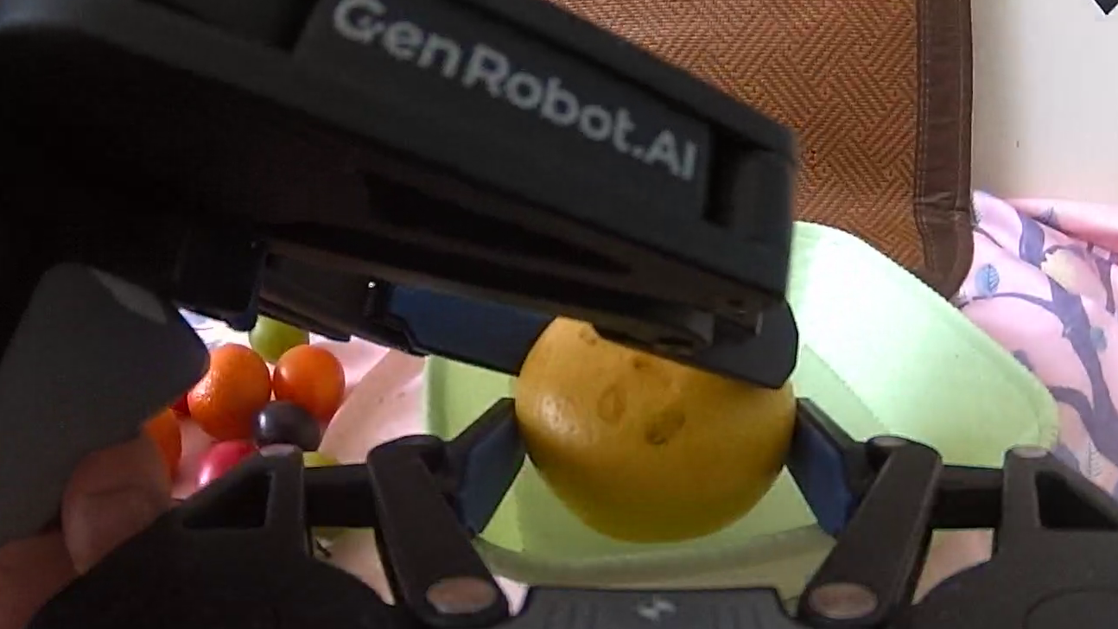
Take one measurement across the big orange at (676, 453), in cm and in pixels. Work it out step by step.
Real size ≈ 5.1 cm
Endpoints: (515, 405), (772, 482)
Apparent size = √((772 − 515)² + (482 − 405)²) = 268 px
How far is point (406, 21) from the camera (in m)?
0.05
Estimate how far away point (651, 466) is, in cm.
10.9
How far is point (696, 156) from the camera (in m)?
0.06
